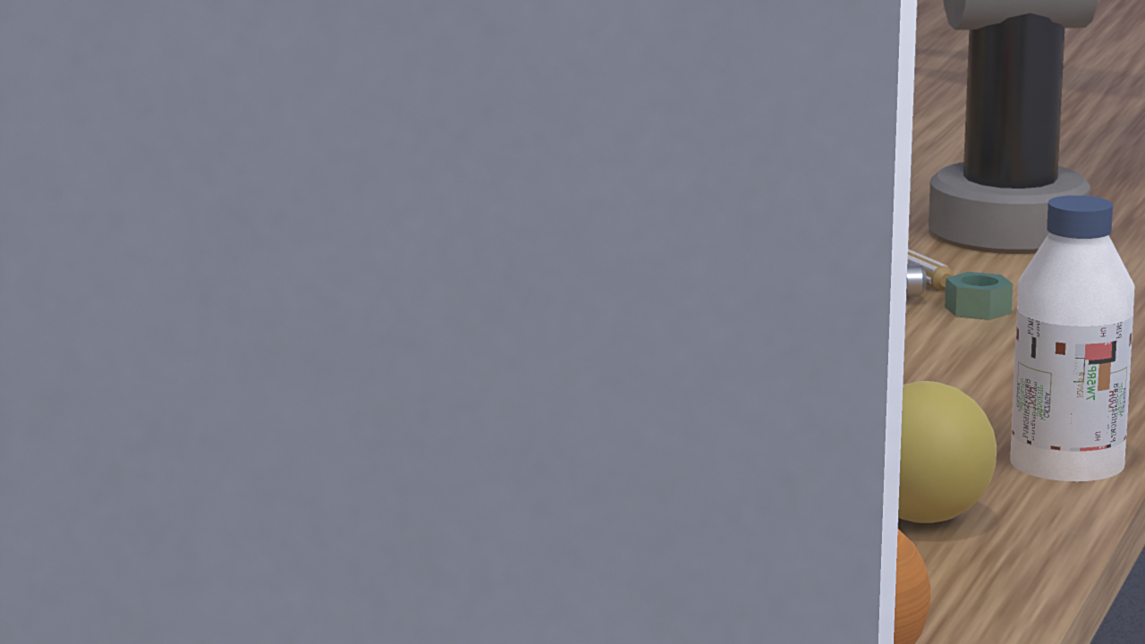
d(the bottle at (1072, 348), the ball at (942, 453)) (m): 0.11
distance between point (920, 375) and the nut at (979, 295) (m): 0.11
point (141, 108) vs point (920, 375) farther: point (920, 375)
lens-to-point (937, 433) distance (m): 1.54
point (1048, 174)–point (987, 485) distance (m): 0.50
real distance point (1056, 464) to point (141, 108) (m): 0.65
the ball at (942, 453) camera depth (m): 1.54
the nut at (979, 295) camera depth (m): 1.88
